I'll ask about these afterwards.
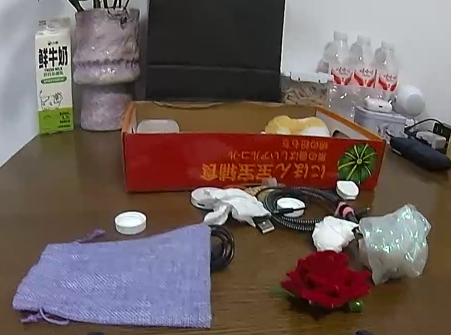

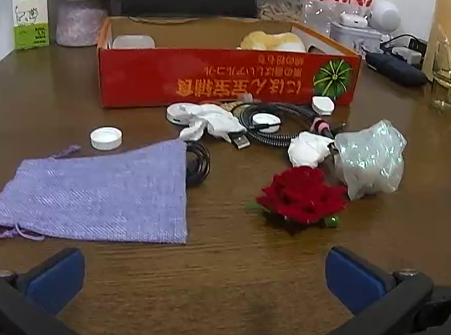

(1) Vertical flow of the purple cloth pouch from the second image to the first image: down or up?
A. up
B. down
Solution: B
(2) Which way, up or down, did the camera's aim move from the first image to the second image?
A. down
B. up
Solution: A
